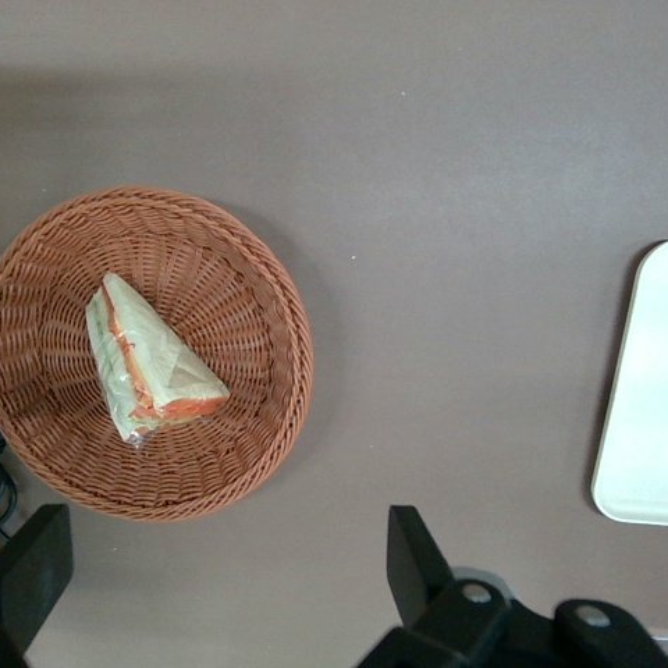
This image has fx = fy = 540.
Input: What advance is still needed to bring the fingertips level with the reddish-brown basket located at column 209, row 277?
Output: 32.6cm.
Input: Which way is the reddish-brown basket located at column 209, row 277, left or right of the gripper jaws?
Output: Left.
